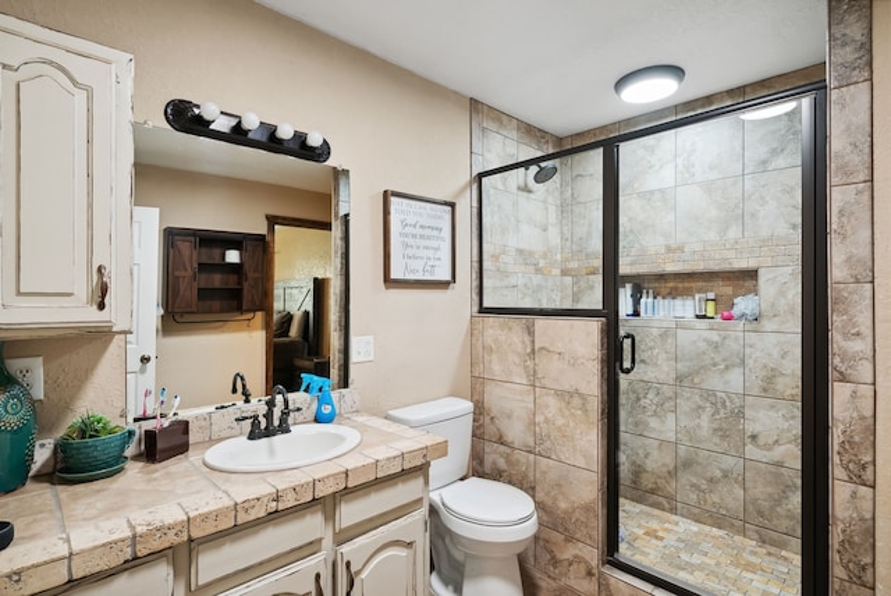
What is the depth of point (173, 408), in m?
1.536
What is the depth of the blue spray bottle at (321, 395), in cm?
185.0
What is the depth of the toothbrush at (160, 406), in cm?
152.5
